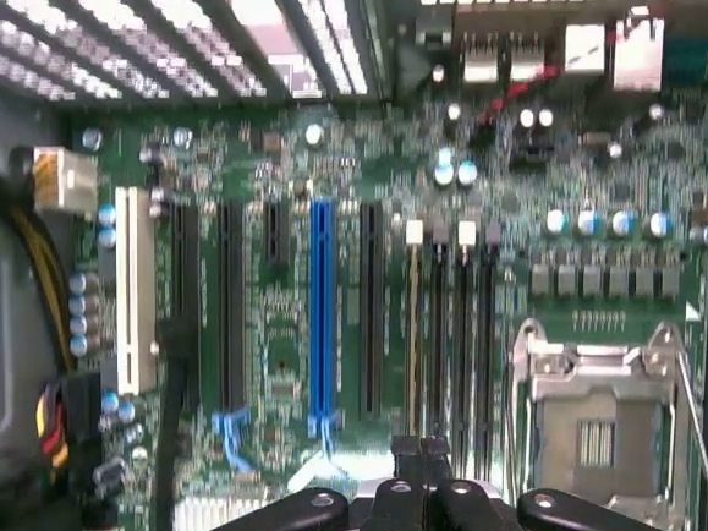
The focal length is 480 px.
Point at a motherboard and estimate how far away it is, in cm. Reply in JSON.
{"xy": [313, 282], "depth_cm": 20.2}
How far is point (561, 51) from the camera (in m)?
0.176
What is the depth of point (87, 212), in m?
0.210
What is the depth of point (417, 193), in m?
0.205
